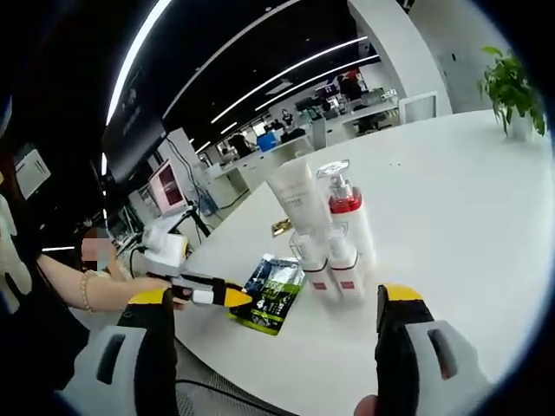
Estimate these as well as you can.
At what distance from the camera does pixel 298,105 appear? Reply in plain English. It's about 468.2 centimetres away.
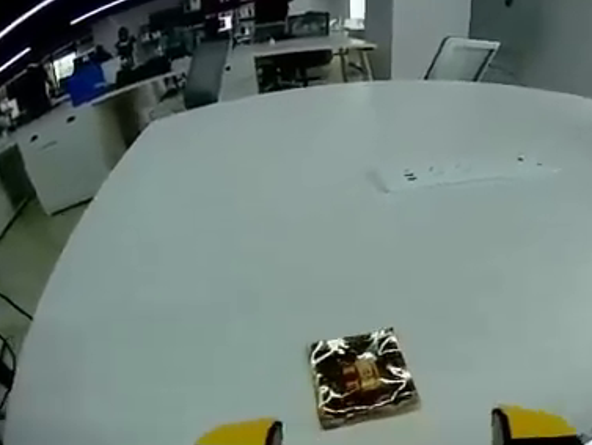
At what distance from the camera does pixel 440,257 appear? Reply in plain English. It's about 27.6 centimetres away.
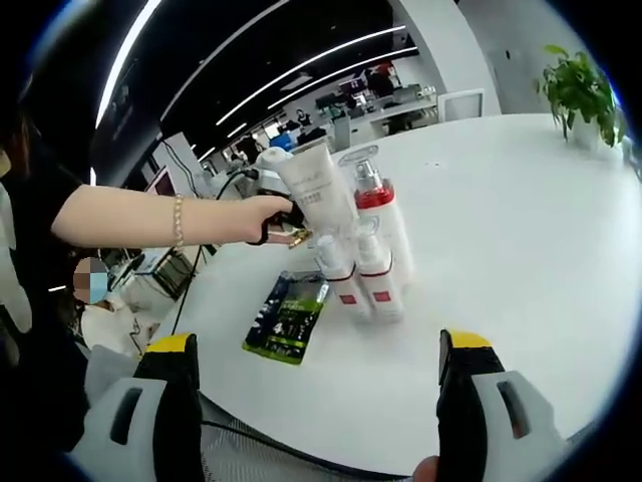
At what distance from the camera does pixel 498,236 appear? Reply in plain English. It's about 21.6 centimetres away.
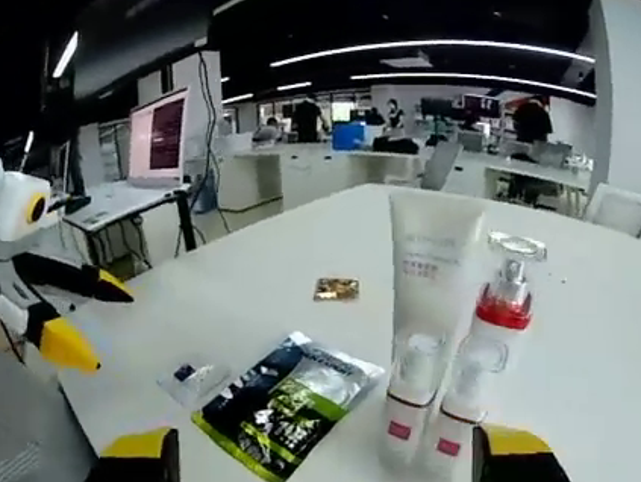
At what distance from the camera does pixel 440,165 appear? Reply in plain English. It's about 206.5 centimetres away.
